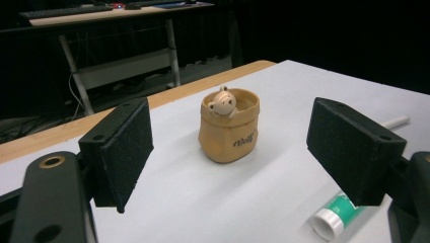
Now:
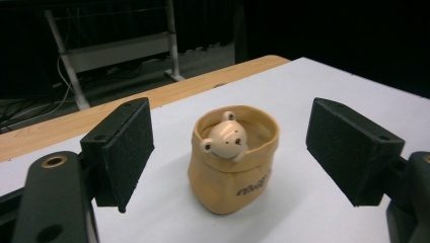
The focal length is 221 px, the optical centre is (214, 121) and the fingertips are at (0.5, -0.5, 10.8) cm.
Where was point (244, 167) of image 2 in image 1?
[236, 123]
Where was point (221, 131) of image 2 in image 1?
[220, 97]
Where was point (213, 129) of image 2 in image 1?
[215, 97]
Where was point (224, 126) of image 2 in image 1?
[221, 94]
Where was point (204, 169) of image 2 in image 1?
[209, 128]
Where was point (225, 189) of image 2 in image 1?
[225, 141]
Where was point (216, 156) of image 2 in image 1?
[217, 114]
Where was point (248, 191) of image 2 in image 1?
[241, 144]
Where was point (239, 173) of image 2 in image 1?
[233, 128]
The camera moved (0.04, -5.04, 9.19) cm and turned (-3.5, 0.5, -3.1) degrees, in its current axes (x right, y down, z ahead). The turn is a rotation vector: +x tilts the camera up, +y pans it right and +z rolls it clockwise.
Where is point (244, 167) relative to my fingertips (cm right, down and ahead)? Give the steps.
In image 1: (236, 123)
Lens distortion: small
With the camera's turn undone = (236, 123) rotated by (3.5, -0.5, 3.1) degrees = (234, 111)
Shift in y = 111 − 167 = -56 px
Pixels from centre = 111 − 121 = -10 px
Depth = (focal length × move down − pixels from centre × move ahead) / shift = (221 × (-5.04) − (-10) × 9.19) / (-56) = (-1113.84 − (-91.9)) / (-56) = -1021.94 / (-56) = 18.2 cm
Right of the camera = (x − centre x) × depth / focal length = (244 − 214) × 18.2 / 221 = 2.5 cm
Down from the camera = (y − centre y) × depth / focal length = (167 − 121) × 18.2 / 221 = 3.8 cm
From the fingertips = (right, down, depth) − fingertips = (2.5, 3.8, 18.2) − (0.5, -0.5, 10.8) = (2.0, 4.3, 7.4) cm
Is that point where the fingertips would close? no
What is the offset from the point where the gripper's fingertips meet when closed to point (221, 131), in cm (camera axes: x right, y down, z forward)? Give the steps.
In image 1: (220, 97)
Lens distortion: small
With the camera's turn undone = (220, 97) rotated by (3.5, -0.5, 3.1) degrees = (220, 84)
Shift in y = 84 − 131 = -47 px
Pixels from centre = 84 − 121 = -37 px
Depth = (focal length × move down − pixels from centre × move ahead) / shift = (221 × (-5.04) − (-37) × 9.19) / (-47) = (-1113.84 − (-340.03)) / (-47) = -773.81 / (-47) = 16.5 cm
Right of the camera = (x − centre x) × depth / focal length = (221 − 214) × 16.5 / 221 = 0.5 cm
Down from the camera = (y − centre y) × depth / focal length = (131 − 121) × 16.5 / 221 = 0.7 cm
From the fingertips = (right, down, depth) − fingertips = (0.5, 0.7, 16.5) − (0.5, -0.5, 10.8) = (0.0, 1.2, 5.7) cm
Is that point where the fingertips would close? no
